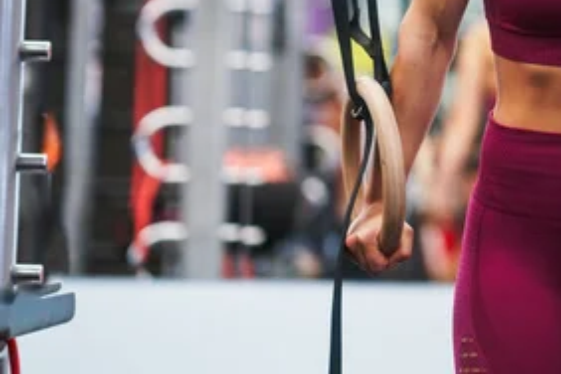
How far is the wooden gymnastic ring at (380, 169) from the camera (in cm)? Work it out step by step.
Endpoints: (373, 78), (383, 257)
Physical size ≈ 21.5 cm
Size in pixels = √((383 - 373)² + (257 - 78)²) = 179 px
Focal length ≈ 3040 px
Distance = focal length · physical size / size in pixels = 3040 · 21.5 / 179 = 365.1 cm
